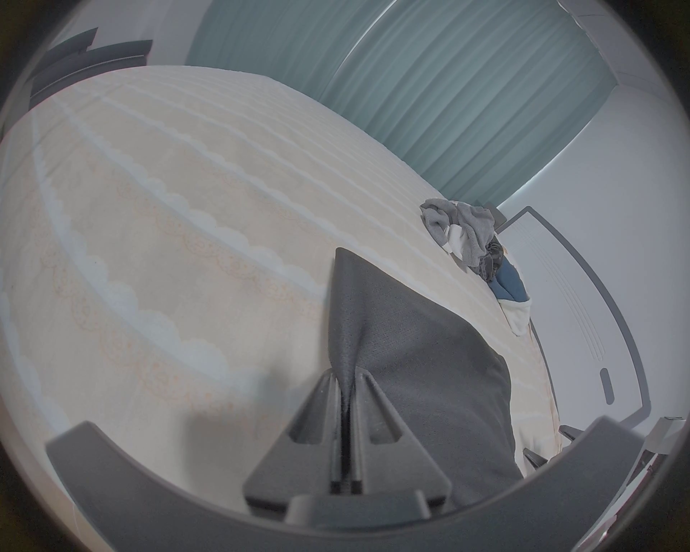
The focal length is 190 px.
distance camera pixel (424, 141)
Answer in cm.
roughly 114.9 centimeters
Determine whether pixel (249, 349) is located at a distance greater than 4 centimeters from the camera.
yep
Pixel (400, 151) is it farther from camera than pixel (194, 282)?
yep
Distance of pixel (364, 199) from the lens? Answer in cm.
roughly 27.6 centimeters
